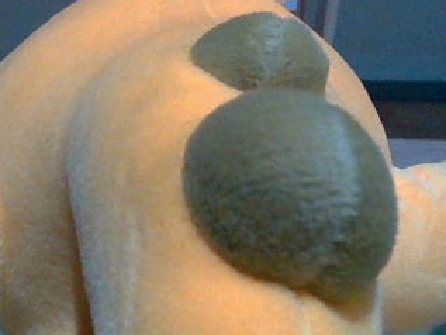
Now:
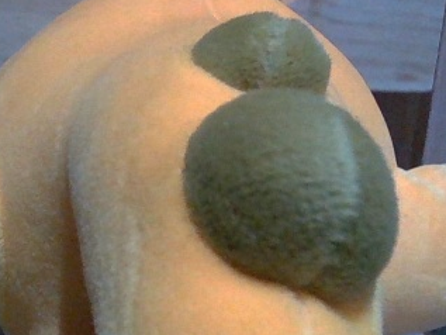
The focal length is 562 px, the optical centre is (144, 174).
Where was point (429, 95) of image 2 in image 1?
out of view
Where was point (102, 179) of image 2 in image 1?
moved
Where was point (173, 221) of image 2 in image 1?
moved
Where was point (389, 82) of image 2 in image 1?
out of view
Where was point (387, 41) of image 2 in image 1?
out of view
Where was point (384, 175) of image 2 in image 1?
on the gripper
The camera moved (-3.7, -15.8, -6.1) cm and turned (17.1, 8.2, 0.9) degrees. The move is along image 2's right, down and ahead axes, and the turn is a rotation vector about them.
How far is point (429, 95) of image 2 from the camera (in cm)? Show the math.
In image 1: out of view, so can't triangulate
Depth by eye: about 29.3 cm
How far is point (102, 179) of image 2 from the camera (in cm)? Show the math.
In image 1: it moved, so can't triangulate
Depth by eye: about 7.1 cm
